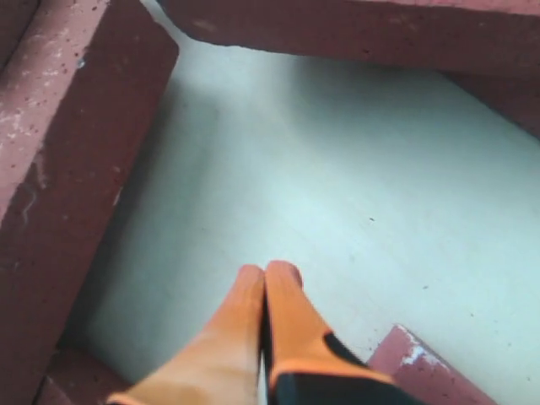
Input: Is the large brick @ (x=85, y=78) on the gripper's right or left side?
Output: left
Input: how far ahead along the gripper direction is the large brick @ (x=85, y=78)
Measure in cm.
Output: approximately 8.4cm
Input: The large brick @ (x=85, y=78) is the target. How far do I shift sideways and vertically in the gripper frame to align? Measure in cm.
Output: left 7.7cm, up 5.2cm
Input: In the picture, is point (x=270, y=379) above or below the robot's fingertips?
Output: below
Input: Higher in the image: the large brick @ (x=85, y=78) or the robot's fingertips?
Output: the large brick @ (x=85, y=78)
